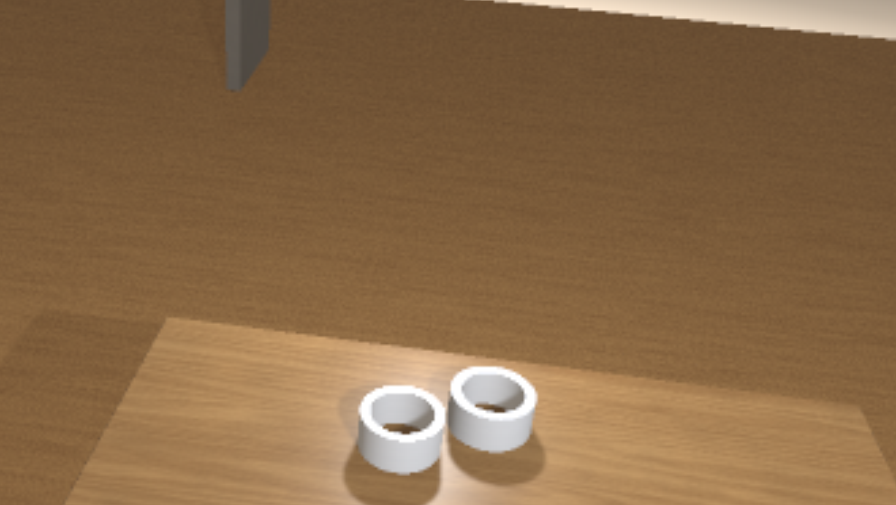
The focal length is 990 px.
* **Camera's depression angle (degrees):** 30
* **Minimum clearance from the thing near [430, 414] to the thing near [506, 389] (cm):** 1.9
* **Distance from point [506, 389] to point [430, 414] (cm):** 11.6
